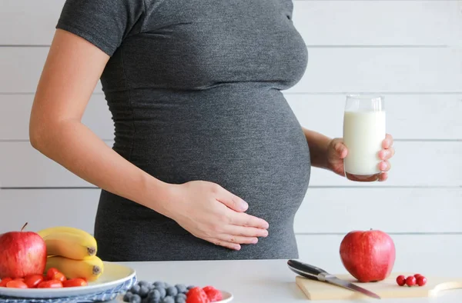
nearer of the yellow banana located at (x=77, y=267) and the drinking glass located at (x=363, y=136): the yellow banana
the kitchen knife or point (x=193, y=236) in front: the kitchen knife
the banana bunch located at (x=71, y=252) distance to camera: 1.3 metres
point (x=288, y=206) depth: 1.8 metres
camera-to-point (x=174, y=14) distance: 1.7 metres
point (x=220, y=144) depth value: 1.7 metres
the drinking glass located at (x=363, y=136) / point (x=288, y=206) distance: 0.2 metres
